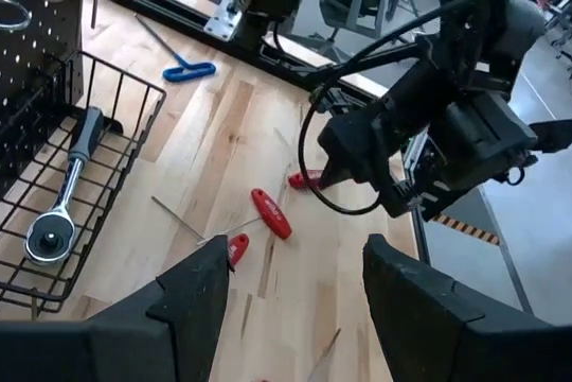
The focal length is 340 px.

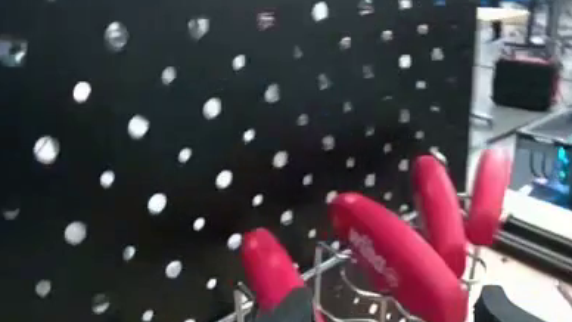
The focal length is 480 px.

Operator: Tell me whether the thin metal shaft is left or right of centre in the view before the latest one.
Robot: left
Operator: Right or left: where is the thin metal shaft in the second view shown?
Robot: right
